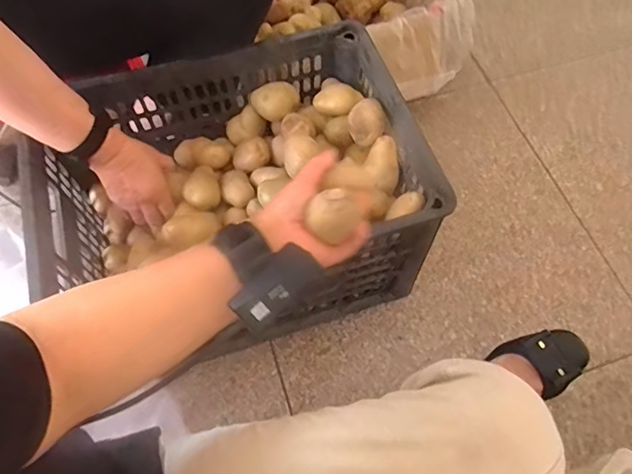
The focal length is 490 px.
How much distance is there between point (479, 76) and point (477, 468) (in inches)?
37.86

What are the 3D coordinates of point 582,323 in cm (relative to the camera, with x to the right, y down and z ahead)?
(45.0, 14.6, 81.9)

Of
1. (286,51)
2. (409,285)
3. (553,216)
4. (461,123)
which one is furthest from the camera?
(461,123)

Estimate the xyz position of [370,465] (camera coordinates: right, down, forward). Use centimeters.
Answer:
(3.4, 14.0, 29.8)

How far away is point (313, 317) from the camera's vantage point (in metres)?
0.782

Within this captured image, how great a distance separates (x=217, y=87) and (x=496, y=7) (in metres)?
0.792

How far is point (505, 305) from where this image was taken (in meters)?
0.819

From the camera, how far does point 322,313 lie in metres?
0.785

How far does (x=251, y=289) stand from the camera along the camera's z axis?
361mm

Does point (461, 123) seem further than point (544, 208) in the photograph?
Yes

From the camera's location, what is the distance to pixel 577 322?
0.819 meters

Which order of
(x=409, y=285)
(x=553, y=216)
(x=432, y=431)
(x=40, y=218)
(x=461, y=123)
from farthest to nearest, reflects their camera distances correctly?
1. (x=461, y=123)
2. (x=553, y=216)
3. (x=409, y=285)
4. (x=40, y=218)
5. (x=432, y=431)

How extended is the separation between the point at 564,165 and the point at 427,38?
0.375 m

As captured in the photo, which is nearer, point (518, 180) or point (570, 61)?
point (518, 180)

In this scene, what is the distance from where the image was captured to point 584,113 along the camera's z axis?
1025 millimetres

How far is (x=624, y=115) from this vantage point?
40.21 inches

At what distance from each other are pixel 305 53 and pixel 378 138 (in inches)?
7.11

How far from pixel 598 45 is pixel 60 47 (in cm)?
108.8

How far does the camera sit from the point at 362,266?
663 mm

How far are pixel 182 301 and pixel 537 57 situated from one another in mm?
1042

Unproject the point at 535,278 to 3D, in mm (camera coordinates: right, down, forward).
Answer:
(382, 72, 845)

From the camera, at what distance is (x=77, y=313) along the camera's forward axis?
1.064 feet

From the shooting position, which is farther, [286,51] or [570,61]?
[570,61]
